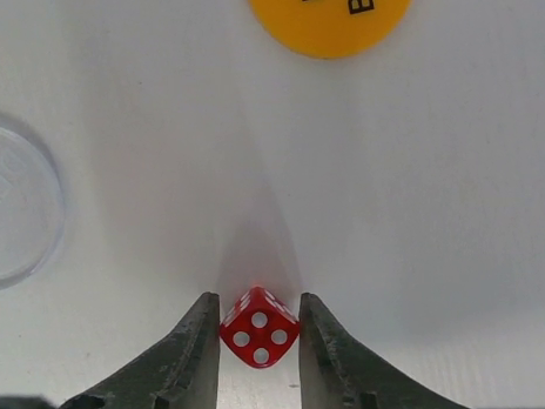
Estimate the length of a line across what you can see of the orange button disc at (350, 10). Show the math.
Physical span: about 4.3 cm
Edges: (253, 10), (406, 10)
Span in pixels = 406 - 253 = 153 px
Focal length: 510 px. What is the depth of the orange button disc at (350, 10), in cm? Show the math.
Depth = focal length * physical span / span in pixels = 510 * 4.3 / 153 = 14.3 cm
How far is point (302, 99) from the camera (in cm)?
14.7
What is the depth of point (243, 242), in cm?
15.4
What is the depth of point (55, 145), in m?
0.147
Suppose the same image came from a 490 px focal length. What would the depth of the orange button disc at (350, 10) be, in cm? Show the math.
Depth = focal length * physical span / span in pixels = 490 * 4.3 / 153 = 13.8 cm
